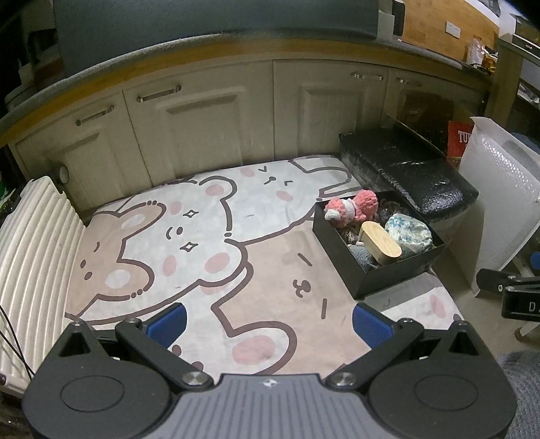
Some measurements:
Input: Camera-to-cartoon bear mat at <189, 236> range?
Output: 50.3 centimeters or so.
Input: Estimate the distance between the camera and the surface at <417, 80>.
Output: I'd say 56.2 centimeters.
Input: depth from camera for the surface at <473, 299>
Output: It's roughly 55.3 centimeters from the lens.
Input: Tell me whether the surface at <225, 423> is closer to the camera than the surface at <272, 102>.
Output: Yep
